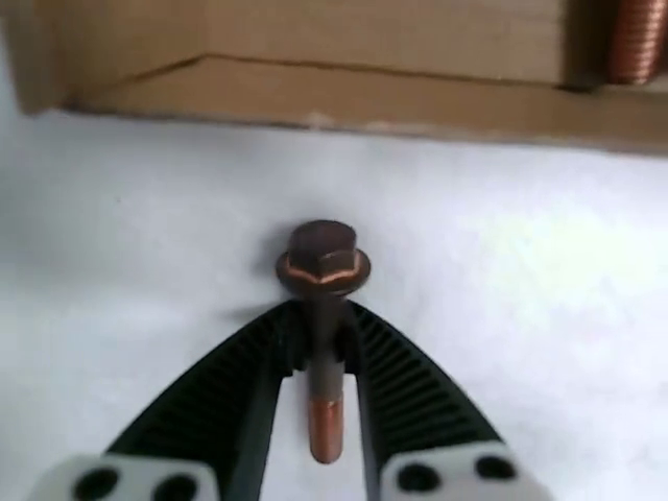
- real distance pixel x=317, y=333 to pixel x=282, y=31 (inches): 3
- lens-to-cardboard box at x=314, y=64 distance (inches): 4
- the bolt at x=323, y=266 depth value (inches): 4
- nearest to cam (pixel x=319, y=392|pixel x=282, y=31): pixel x=282, y=31
- pixel x=510, y=216 z-depth (inches): 5
- viewer distance to pixel x=317, y=333 (inches): 5
- pixel x=311, y=161 distance to camera (inches): 4
